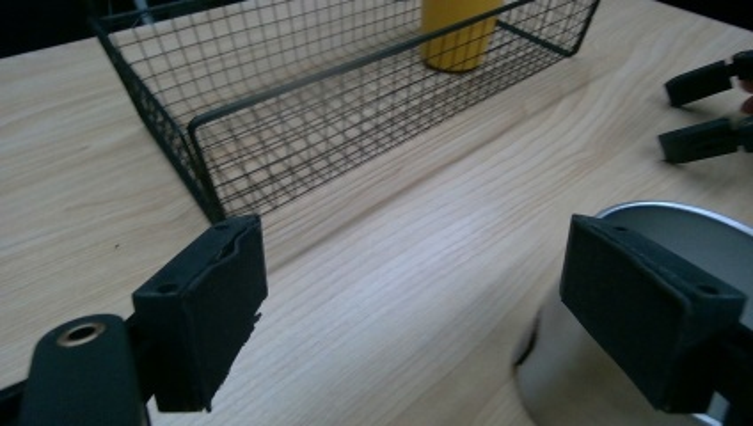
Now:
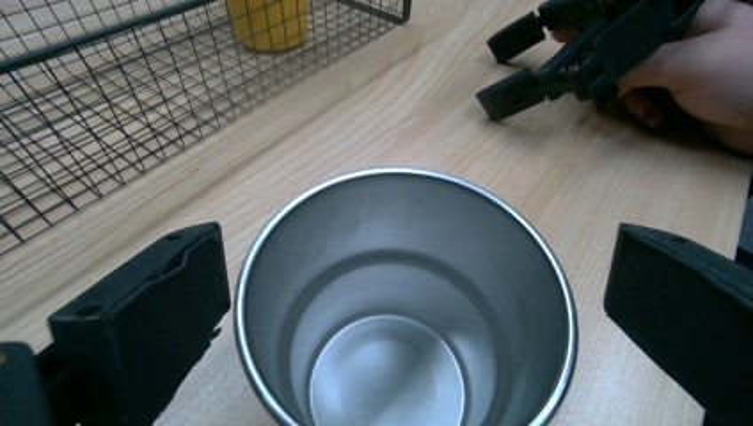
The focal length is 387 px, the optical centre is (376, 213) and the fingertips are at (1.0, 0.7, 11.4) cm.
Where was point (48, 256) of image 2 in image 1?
[294, 222]
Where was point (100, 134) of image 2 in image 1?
[317, 127]
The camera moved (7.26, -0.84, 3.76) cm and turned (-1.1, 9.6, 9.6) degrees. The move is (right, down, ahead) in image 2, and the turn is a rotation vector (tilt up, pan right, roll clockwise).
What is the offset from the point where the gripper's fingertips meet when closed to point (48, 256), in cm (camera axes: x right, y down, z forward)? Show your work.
Match in image 1: (294, 222)
Lens distortion: small
Corrected for the turn = (294, 222) rotated by (1.1, -9.6, -9.6) degrees = (226, 235)
Shift in x = 226 - 48 = 178 px
Pixels from centre = 226 - 376 = -150 px
Depth = (focal length · move right - pixels from centre · move ahead) / shift = (387 · 7.26 - (-150) · 3.76) / 178 = (2809.62 - (-564)) / 178 = 3373.62 / 178 = 19.0 cm
Right of the camera ≈ -16.3 cm
Down from the camera ≈ 2.1 cm
Offset = (right, down, depth) - fingertips = (-16.3, 2.1, 19.0) - (1.0, 0.7, 11.4) = (-17.3, 1.4, 7.6) cm
Would the fingertips close on that exact spot? no
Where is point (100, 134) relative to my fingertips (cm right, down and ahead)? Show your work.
Match in image 1: (317, 127)
Lens distortion: small
Corrected for the turn = (317, 127) rotated by (1.1, -9.6, -9.6) degrees = (233, 132)
Shift in x = 233 - 100 = 133 px
Pixels from centre = 233 - 376 = -143 px
Depth = (focal length · move right - pixels from centre · move ahead) / shift = (387 · 7.26 - (-143) · 3.76) / 133 = (2809.62 - (-537.68)) / 133 = 3347.3 / 133 = 25.2 cm
Right of the camera ≈ -18.2 cm
Down from the camera ≈ -5.2 cm
Offset = (right, down, depth) - fingertips = (-18.2, -5.2, 25.2) - (1.0, 0.7, 11.4) = (-19.2, -5.9, 13.8) cm
Would the fingertips close on that exact spot? no
